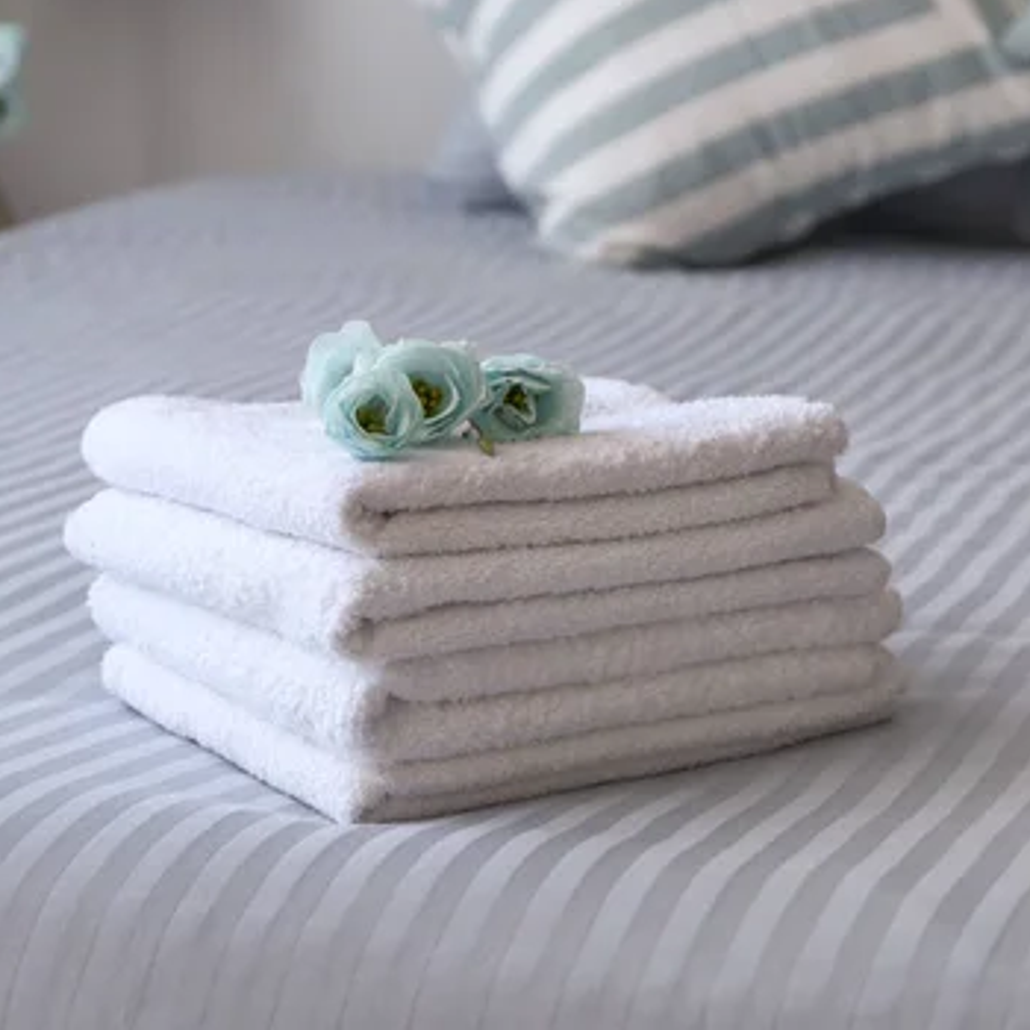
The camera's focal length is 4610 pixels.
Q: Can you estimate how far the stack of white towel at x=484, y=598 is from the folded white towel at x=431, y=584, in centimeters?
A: 2.8 cm
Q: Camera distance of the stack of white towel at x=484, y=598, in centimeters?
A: 203.9 cm
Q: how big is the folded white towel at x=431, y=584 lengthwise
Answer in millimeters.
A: 356 mm
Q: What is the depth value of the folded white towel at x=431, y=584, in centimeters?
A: 202.5 cm
